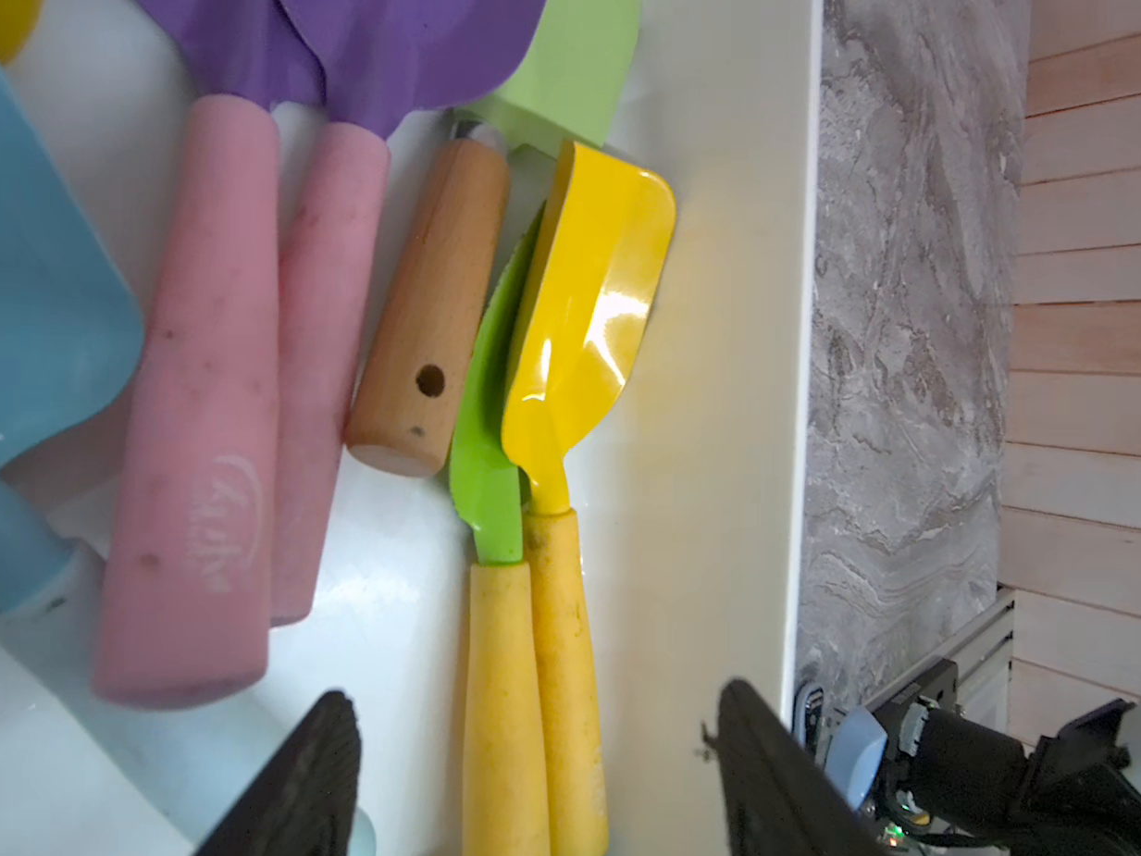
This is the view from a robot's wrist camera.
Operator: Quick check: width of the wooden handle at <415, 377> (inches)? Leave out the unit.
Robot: 0.9
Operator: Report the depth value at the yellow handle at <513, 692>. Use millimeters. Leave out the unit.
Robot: 169
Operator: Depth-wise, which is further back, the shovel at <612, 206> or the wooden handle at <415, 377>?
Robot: shovel
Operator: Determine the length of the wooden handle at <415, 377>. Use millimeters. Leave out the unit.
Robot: 80
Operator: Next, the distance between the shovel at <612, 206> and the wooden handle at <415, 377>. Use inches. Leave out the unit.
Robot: 3.1
